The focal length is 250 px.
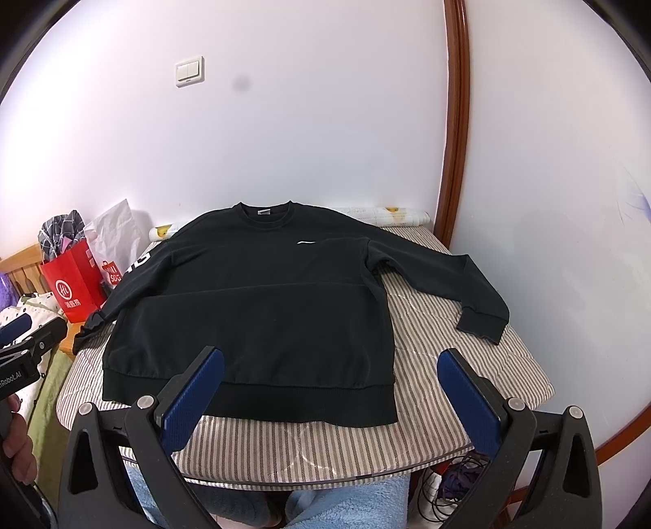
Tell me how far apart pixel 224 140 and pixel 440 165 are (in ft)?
2.25

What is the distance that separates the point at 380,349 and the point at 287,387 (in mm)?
137

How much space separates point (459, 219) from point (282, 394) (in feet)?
2.46

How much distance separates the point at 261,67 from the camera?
49.4cm

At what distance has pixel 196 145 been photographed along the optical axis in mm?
593

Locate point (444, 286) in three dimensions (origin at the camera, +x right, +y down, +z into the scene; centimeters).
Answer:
(24.2, 1.8, 49.8)

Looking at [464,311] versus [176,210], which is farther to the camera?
[176,210]

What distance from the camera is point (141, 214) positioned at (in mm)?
669

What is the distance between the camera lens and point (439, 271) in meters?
0.53

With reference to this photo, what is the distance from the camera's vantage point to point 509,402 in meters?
0.06

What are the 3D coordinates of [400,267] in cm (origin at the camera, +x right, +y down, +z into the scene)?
(14.3, -2.1, 50.0)

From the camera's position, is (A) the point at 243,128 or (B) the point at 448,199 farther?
(B) the point at 448,199

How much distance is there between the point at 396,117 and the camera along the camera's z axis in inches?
24.63

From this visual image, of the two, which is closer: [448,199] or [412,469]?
[412,469]

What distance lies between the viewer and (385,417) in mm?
280

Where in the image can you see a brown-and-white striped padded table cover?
(448, 407)

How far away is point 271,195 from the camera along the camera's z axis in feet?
2.37

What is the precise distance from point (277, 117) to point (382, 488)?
867 mm
